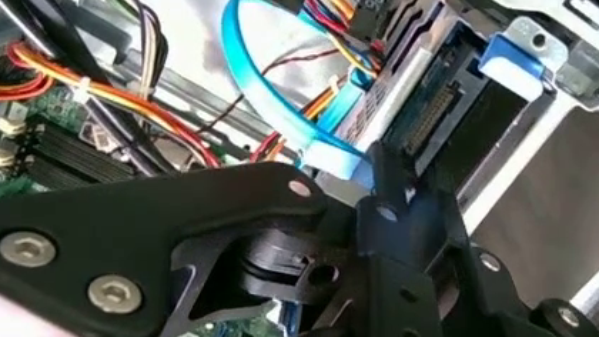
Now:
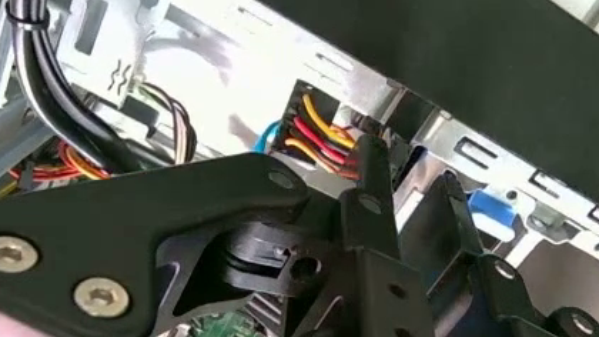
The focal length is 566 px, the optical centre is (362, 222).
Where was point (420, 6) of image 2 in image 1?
out of view
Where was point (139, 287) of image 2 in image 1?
on the gripper
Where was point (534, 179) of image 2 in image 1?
[569, 2]
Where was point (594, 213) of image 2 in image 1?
out of view
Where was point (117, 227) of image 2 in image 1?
on the gripper
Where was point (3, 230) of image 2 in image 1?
on the gripper
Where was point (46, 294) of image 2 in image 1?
on the gripper
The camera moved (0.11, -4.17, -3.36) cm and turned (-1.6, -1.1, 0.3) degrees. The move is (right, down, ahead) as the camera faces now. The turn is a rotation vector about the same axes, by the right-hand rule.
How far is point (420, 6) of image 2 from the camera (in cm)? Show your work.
In image 1: out of view, so can't triangulate
Depth by eye ≈ 13.3 cm
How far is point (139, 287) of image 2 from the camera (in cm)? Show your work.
In image 1: it moves with the camera, so can't triangulate
Depth by eye ≈ 7.2 cm
